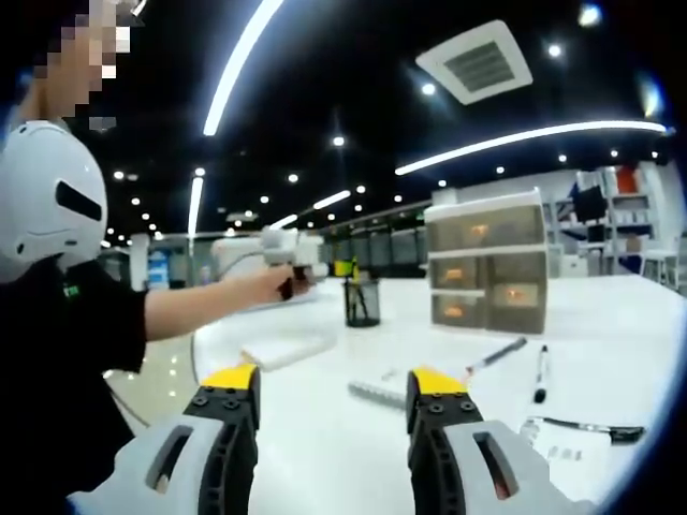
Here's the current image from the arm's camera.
Operator: How much farther into the scene does point (490, 128) lie than point (404, 306)?
(A) 5.9 ft
(B) 22.5 ft
(C) 11.5 ft
Robot: A
Operator: Depth of point (277, 168) from the viewer?
(A) 12.5 ft
(B) 5.8 ft
Robot: A
Operator: I want the one farther from the camera, point (385, 428) or point (407, 243).
(A) point (385, 428)
(B) point (407, 243)
Robot: B
Operator: How far back from the lens is point (262, 221)?
(A) 18.3 ft
(B) 12.8 ft
Robot: A
Operator: Tell me the distance from the viewpoint to point (400, 193).
(A) 3.6 ft
(B) 17.4 ft
(C) 7.9 ft
Robot: B
